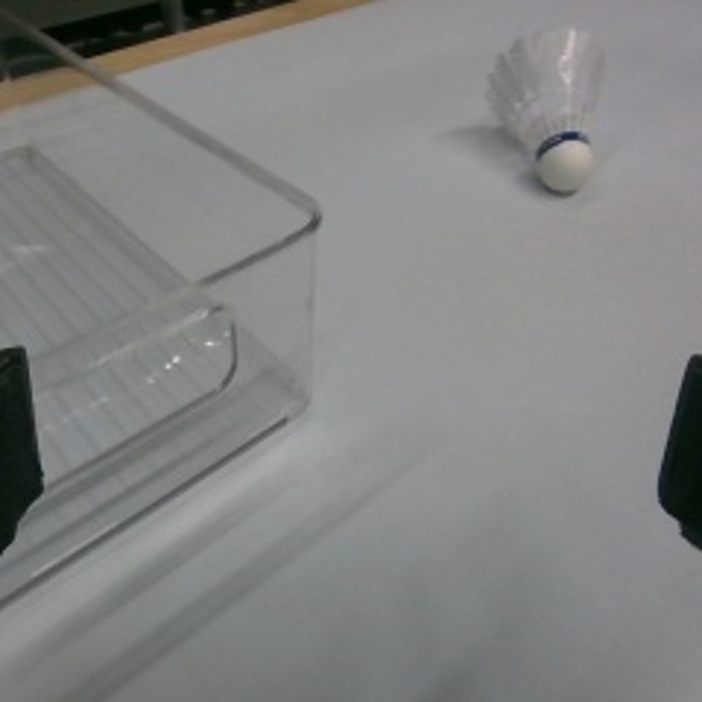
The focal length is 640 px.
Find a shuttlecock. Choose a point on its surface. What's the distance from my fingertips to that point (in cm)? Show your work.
Where the fingertips would meet: pixel (343, 393), depth ≈ 11.4 cm
Shuttlecock: pixel (551, 100), depth ≈ 32.1 cm
Ahead = object depth - fingertip depth = 32.1 - 11.4 = 20.7 cm
Right of the fingertips ≈ 12.3 cm
Down from the fingertips ≈ -13.5 cm
Total distance = sqrt(ahead^2 + right^2 + down^2) = sqrt(20.7^2 + 12.3^2 + (-13.5)^2) = 27.6 cm
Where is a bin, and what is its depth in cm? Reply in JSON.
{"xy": [270, 320], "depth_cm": 18.1}
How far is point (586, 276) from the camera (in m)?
0.276
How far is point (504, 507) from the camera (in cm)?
19.7
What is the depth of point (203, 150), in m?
0.204
